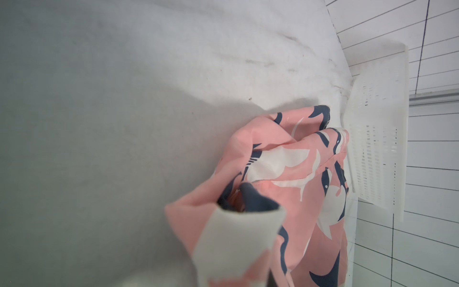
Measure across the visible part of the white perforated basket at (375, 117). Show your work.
Real size ≈ 35.3 cm
Opposite edges: (372, 202), (377, 60)
Size in pixels = √((377 − 372)² + (202 − 60)²) = 142 px
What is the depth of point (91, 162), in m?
0.07
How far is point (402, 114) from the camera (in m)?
0.29
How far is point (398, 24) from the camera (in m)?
0.32
